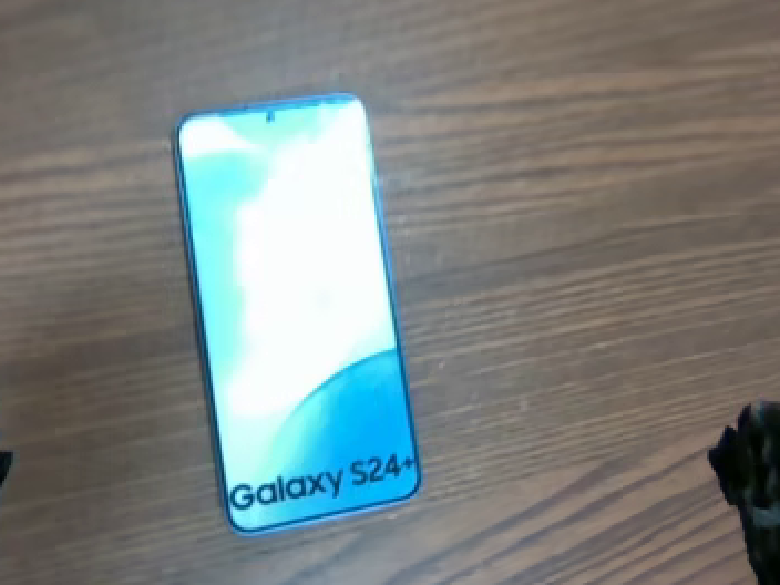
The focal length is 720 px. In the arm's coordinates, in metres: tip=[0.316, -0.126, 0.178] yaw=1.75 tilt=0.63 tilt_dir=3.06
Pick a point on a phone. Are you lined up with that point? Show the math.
Phone: at (282, 209)
Going straight down, the gripper lands at: (247, 348)
Offset right in the image: about 0.012 m
Offset up in the image: about 0.053 m
Image right, in the arm's axes = (cos(yaw), sin(yaw)) = (cos(1.75), sin(1.75)) = (-0.178, 0.984)
Image up, in the arm's axes = (-sin(yaw), cos(yaw)) = (-0.984, -0.178)
Move = offset right * image right + offset up * image up = 0.012 * (-0.178, 0.984) + 0.053 * (-0.984, -0.178) = (-0.054, 0.002) m
New position = tip + move = (0.316, -0.126) + (-0.054, 0.002) = (0.262, -0.124) m
Length of the move = sqrt((-0.054)^2 + 0.002^2) = 0.054 m
Lined up (within 0.02 m)? 0.054 >= 0.02, so no
